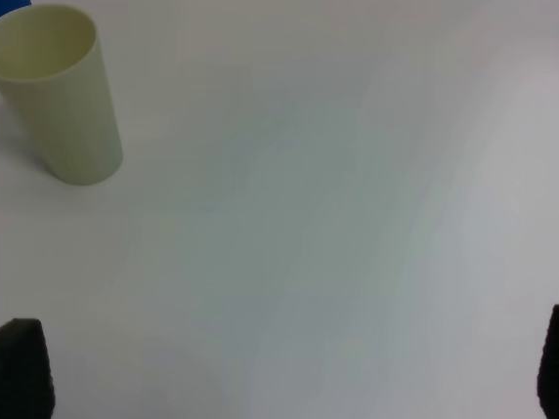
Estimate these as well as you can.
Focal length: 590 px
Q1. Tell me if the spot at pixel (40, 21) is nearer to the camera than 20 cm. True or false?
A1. False

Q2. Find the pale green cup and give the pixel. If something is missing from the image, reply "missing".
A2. (55, 95)

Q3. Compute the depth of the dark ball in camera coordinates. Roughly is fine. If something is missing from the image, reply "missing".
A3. missing

